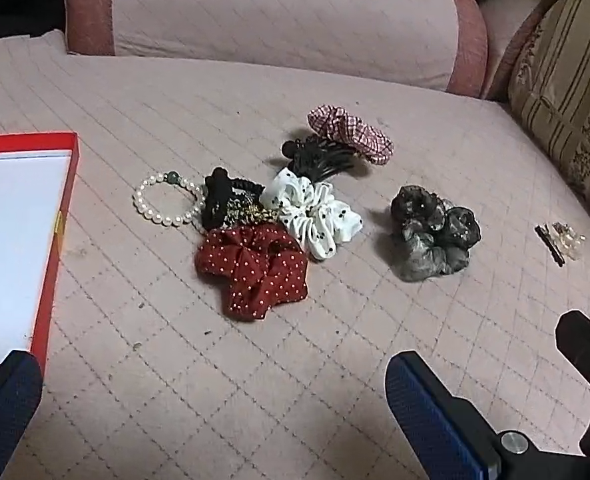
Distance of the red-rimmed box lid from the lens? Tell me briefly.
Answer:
Somewhere near 27.2 centimeters.
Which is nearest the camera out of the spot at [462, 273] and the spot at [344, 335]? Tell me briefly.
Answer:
The spot at [344, 335], I think.
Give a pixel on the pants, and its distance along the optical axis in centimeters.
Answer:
This photo doesn't show any pants.
